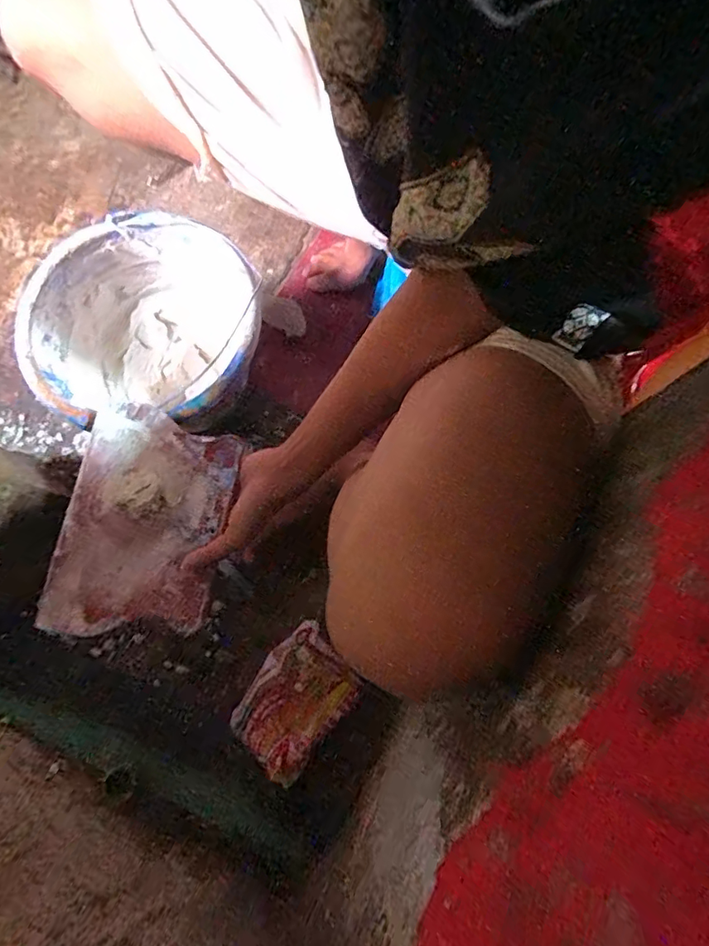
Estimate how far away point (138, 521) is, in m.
0.435
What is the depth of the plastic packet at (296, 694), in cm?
53.7
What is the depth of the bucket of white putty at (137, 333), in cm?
57.4
